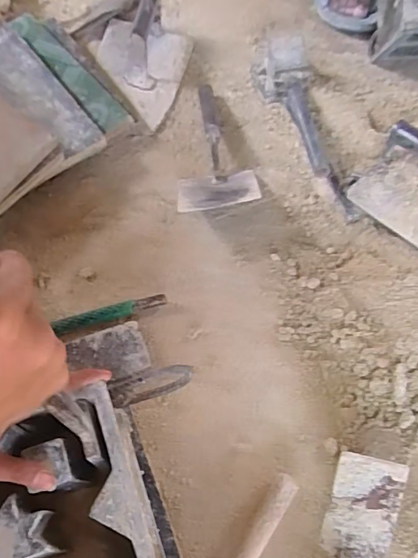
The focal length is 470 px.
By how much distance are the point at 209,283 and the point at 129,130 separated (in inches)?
11.29

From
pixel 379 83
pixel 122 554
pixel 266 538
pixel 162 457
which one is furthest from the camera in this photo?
pixel 379 83

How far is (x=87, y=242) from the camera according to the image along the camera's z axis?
67.4cm

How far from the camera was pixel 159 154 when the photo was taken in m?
0.757

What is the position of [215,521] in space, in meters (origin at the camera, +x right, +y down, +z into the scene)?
(0.007, 0.264, 0.466)

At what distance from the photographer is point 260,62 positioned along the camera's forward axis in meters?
0.855

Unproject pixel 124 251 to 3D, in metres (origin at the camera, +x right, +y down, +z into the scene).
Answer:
(-0.118, -0.030, 0.664)

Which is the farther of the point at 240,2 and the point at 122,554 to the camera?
the point at 240,2

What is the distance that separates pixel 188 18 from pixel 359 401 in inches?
29.03

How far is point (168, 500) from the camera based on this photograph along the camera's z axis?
477 mm

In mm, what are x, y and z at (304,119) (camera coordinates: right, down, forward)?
(136, -216, 740)

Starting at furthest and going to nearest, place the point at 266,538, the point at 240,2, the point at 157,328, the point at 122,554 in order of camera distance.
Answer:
the point at 240,2 → the point at 157,328 → the point at 266,538 → the point at 122,554

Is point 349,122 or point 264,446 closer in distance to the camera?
point 264,446

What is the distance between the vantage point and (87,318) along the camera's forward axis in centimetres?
58.5

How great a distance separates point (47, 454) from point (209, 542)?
20.8 cm

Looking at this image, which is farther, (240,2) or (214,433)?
(240,2)

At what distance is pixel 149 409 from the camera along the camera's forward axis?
535mm

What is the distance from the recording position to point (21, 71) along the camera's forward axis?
0.753 meters

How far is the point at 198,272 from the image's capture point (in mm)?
645

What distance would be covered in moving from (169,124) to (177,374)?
18.24 inches

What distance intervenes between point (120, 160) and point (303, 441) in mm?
495

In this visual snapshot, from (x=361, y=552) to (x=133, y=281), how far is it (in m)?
0.425

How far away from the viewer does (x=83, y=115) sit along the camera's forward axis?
728 mm
